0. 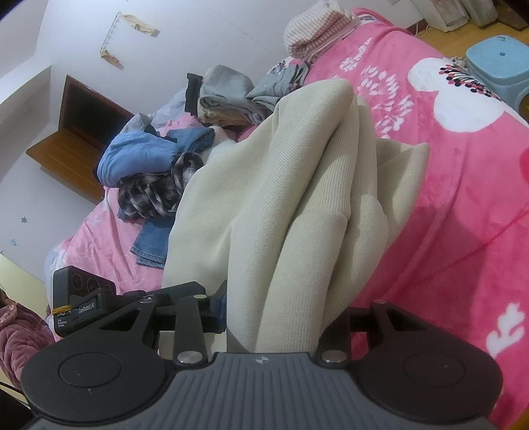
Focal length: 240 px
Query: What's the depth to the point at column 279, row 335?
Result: Roughly 0.065 m.
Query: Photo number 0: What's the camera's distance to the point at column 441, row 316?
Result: Roughly 0.141 m.
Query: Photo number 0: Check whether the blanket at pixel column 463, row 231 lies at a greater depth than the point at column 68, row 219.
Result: No.
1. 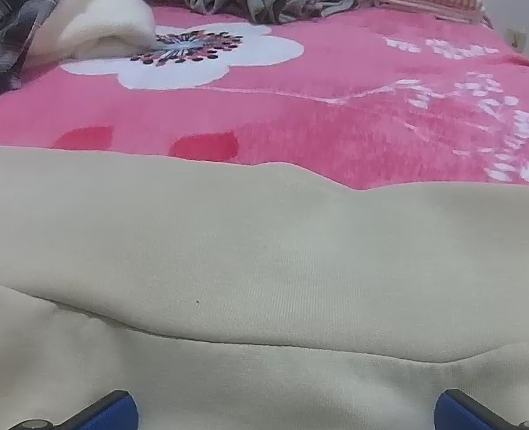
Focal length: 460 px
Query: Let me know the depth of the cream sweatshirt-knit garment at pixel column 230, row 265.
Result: Roughly 0.163 m.
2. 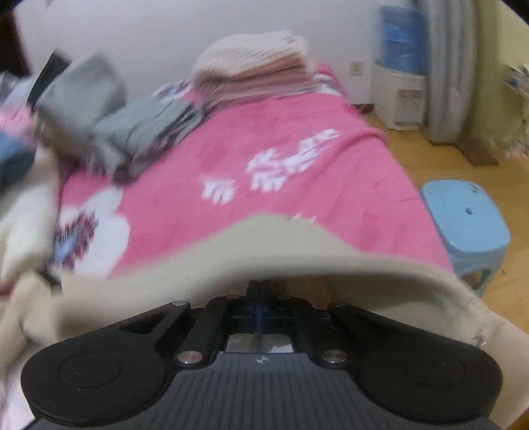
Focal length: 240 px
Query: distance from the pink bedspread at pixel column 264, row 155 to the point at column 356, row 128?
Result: Roughly 0.141 m.
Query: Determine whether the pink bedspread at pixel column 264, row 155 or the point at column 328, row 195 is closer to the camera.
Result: The point at column 328, row 195.
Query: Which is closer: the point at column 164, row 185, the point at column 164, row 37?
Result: The point at column 164, row 185.
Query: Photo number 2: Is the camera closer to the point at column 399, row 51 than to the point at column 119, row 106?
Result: No.
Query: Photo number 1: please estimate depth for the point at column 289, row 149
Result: Roughly 0.298 m.
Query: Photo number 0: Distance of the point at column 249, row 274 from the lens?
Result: Roughly 0.076 m.
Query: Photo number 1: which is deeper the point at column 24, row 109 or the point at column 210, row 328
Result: The point at column 24, row 109.
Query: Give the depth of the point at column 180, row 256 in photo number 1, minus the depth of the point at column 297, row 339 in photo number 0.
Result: 0.101 m.
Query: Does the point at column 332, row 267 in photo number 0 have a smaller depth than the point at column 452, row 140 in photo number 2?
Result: Yes.
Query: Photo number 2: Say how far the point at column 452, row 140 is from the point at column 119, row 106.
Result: Roughly 1.586 m.
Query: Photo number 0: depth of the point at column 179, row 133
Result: Roughly 0.698 m.
